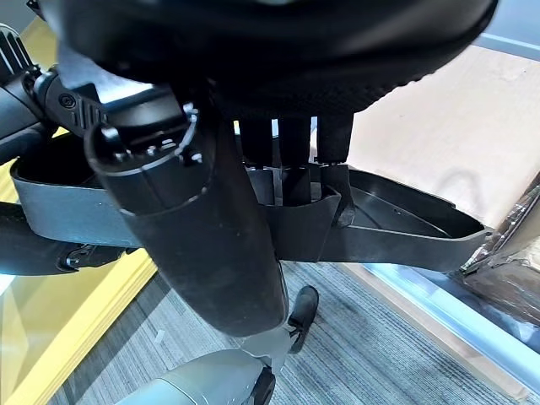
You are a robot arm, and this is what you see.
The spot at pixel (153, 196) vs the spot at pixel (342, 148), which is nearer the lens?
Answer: the spot at pixel (153, 196)
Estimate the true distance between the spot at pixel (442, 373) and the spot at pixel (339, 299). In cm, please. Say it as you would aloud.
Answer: twenty-seven centimetres
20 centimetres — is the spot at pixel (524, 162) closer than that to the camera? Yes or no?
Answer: no
